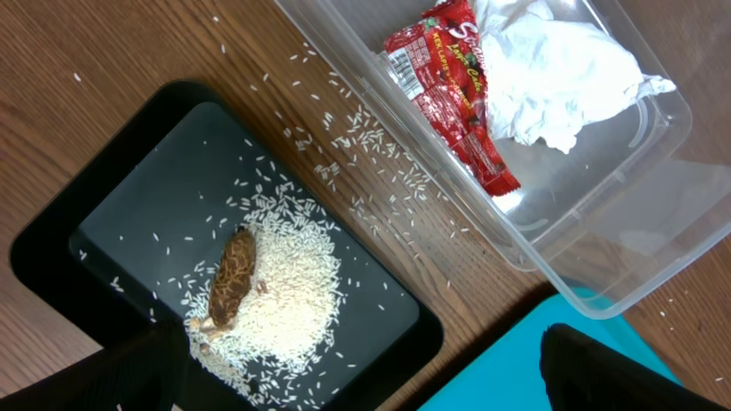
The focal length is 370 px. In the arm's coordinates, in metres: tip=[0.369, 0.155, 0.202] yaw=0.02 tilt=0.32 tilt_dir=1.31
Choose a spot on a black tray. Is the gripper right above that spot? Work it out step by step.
Black tray: at (392, 338)
Going straight down, the gripper lands at: (342, 210)
Error right in the image ≈ 0.043 m
Error up in the image ≈ -0.111 m
Image right, in the arm's axes = (cos(yaw), sin(yaw)) = (cos(0.02), sin(0.02)) = (1.000, 0.020)
Image up, in the arm's axes = (-sin(yaw), cos(yaw)) = (-0.020, 1.000)
Move = error right * image right + error up * image up = 0.043 * (1.000, 0.020) + (-0.111) * (-0.020, 1.000) = (0.045, -0.110) m
Target = tip + move = (0.369, 0.155) + (0.045, -0.110) = (0.414, 0.045) m
Distance to move = sqrt(0.045^2 + (-0.110)^2) = 0.119 m
Lined up (within 0.02 m)? 0.119 >= 0.02, so no
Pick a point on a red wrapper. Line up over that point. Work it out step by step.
Red wrapper: at (435, 51)
Going straight down, the gripper lands at: (342, 210)
Error right in the image ≈ 0.059 m
Error up in the image ≈ 0.114 m
Image right, in the arm's axes = (cos(yaw), sin(yaw)) = (cos(0.02), sin(0.02)) = (1.000, 0.020)
Image up, in the arm's axes = (-sin(yaw), cos(yaw)) = (-0.020, 1.000)
Move = error right * image right + error up * image up = 0.059 * (1.000, 0.020) + 0.114 * (-0.020, 1.000) = (0.057, 0.115) m
Target = tip + move = (0.369, 0.155) + (0.057, 0.115) = (0.426, 0.270) m
Distance to move = sqrt(0.057^2 + 0.115^2) = 0.128 m
Lined up already (within 0.02 m)? 0.128 >= 0.02, so no
